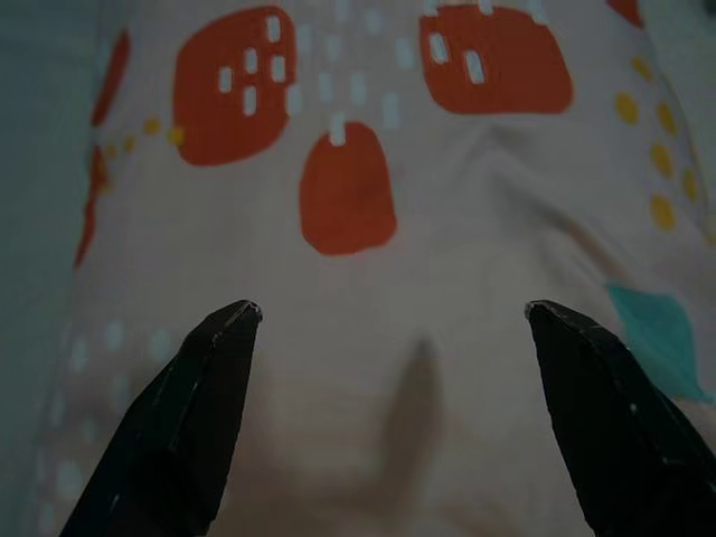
**Estimate the real-world distance between point (x=351, y=347) and point (x=324, y=217). Tell me briefly.**
Somewhere around 2.1 inches.

**Given point (x=85, y=360) and point (x=199, y=361), return the one farther from the camera. Tell me briefly.**
Looks like point (x=85, y=360).

**Which is closer to the camera if you compare point (x=279, y=68) and point (x=324, y=217)? Tell me briefly.**
Point (x=324, y=217).

**What's the camera depth reading for point (x=373, y=128)? Tell me briefly.**
Approximately 7.5 inches.

**Is the separation between point (x=351, y=347) and the camera under 10 inches?**
yes

**Tell me the distance between the camera and point (x=412, y=65). Answer in a sentence.**
It's roughly 7.8 inches from the lens.

